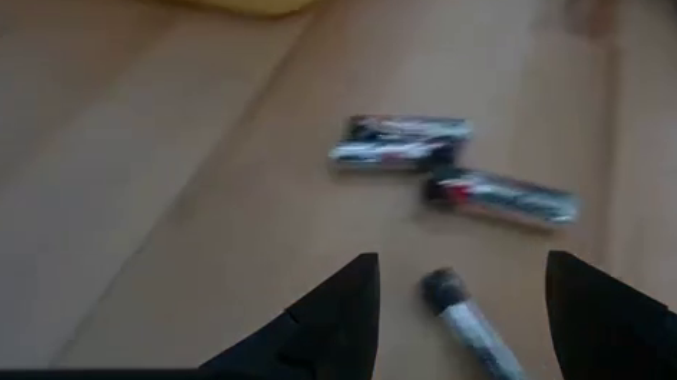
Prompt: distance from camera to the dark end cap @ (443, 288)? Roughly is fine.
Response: approx. 0.14 meters

